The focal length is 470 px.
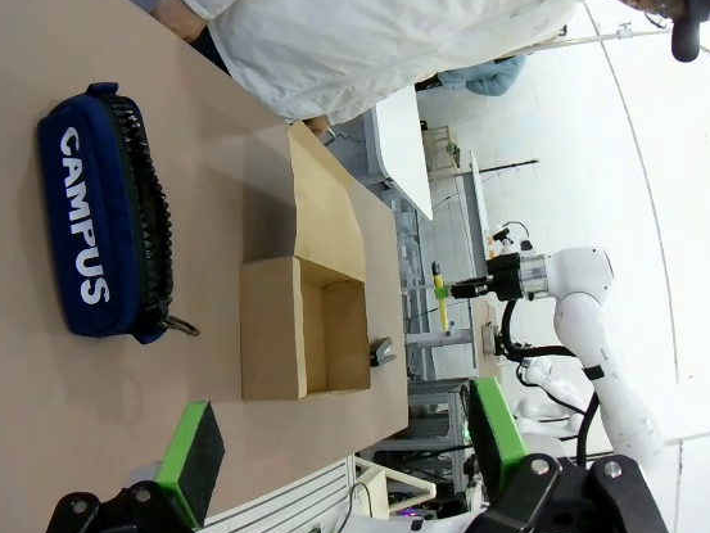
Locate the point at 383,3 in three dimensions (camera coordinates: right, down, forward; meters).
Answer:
(0.043, -0.375, 0.592)

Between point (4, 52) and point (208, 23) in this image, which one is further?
point (208, 23)

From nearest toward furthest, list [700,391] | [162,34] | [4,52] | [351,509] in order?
1. [4,52]
2. [162,34]
3. [351,509]
4. [700,391]

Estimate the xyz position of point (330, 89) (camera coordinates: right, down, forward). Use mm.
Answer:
(-41, -308, 771)

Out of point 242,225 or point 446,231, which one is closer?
point 242,225

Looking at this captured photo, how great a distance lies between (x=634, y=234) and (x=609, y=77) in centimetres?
163.9

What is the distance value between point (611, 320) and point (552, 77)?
2492 mm

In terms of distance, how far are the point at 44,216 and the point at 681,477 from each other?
4538 millimetres

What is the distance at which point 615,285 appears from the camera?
3700mm

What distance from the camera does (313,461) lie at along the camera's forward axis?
71.4 cm

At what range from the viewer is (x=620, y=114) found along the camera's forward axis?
3888 millimetres

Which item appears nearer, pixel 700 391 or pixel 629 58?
pixel 700 391

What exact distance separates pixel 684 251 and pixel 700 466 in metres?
1.923

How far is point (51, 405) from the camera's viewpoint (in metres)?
0.323

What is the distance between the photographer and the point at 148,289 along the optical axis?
0.342 meters

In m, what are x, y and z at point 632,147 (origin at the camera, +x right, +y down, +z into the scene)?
(2.647, -1.131, 3.804)

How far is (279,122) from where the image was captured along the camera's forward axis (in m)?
0.759

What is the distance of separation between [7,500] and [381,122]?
127.5 centimetres

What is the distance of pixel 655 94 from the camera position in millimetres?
3737

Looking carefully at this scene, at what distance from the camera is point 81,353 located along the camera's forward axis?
36.2 cm

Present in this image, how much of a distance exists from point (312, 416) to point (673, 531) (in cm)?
421.0

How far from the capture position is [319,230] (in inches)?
25.60

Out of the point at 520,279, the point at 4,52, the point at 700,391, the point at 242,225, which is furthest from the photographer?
the point at 700,391
